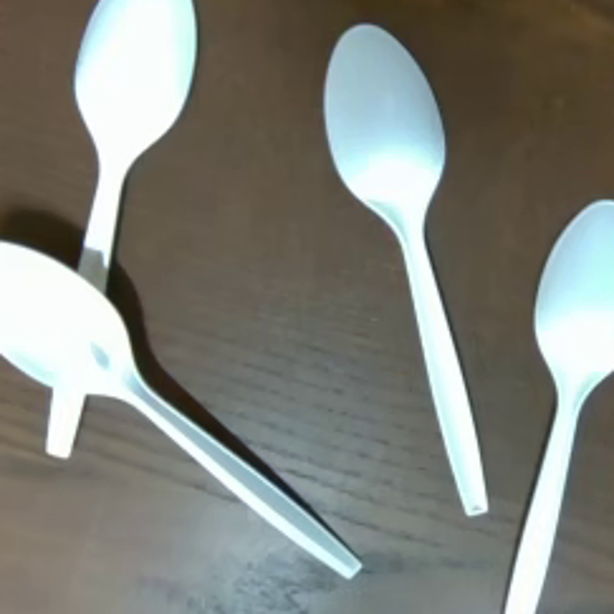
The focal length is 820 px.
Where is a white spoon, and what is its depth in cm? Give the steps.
Location: (385, 125)
Opposite edges: (364, 27), (453, 473)
Apparent span = √((453 − 364)² + (473 − 27)²) = 455 px
Actual span ≈ 15.2 cm
Depth = focal length × actual span / apparent span = 820 × 15.2 / 455 = 27.4 cm
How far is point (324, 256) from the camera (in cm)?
27.7
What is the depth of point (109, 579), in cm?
29.6
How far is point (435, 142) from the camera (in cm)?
26.8
